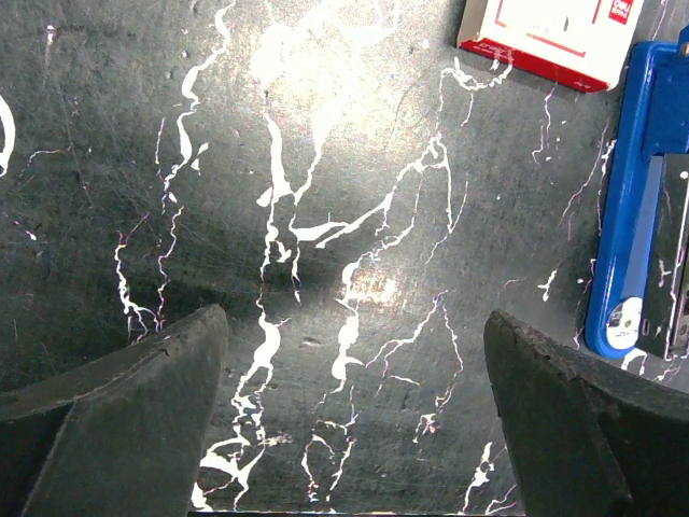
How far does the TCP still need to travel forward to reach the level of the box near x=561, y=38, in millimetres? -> 95 millimetres
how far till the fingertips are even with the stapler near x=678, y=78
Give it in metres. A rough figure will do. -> 0.10 metres
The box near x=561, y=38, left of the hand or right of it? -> right
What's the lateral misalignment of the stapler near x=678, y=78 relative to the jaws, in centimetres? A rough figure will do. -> 14 centimetres to the right
